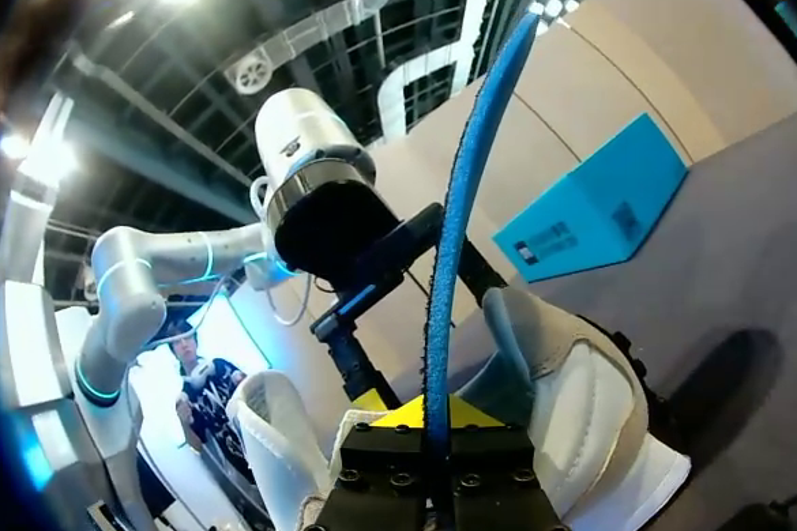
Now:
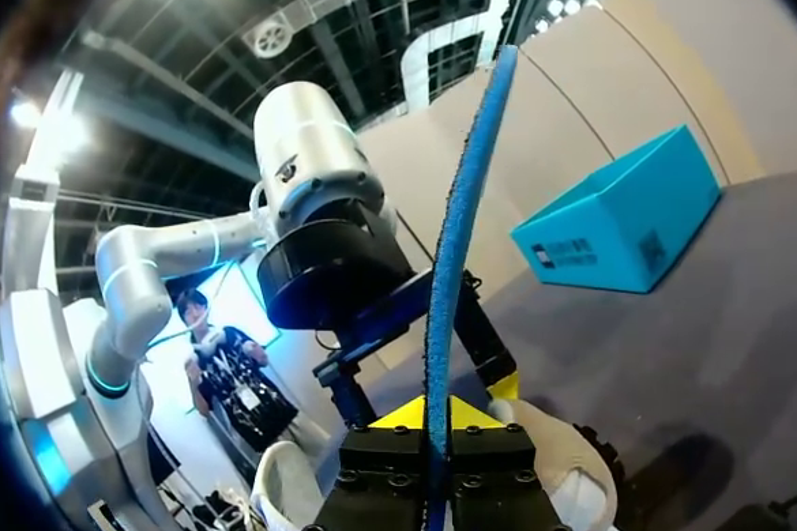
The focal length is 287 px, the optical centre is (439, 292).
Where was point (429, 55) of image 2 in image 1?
[405, 88]
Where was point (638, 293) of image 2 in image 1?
[618, 263]
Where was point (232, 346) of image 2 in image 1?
[222, 378]
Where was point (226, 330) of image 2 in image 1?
[216, 362]
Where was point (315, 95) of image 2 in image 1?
[311, 97]
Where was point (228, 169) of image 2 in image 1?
[211, 207]
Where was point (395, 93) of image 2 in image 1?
[373, 128]
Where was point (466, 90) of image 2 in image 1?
[442, 117]
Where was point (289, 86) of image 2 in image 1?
[286, 92]
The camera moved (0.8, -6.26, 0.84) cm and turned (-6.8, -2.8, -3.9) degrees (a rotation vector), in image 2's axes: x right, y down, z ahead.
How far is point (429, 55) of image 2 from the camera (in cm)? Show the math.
In image 1: (405, 88)
Lens distortion: too large to triangulate
Depth ≈ 418.4 cm
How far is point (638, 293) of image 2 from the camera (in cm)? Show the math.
In image 1: (618, 263)
Lens distortion: too large to triangulate
Depth ≈ 31.4 cm
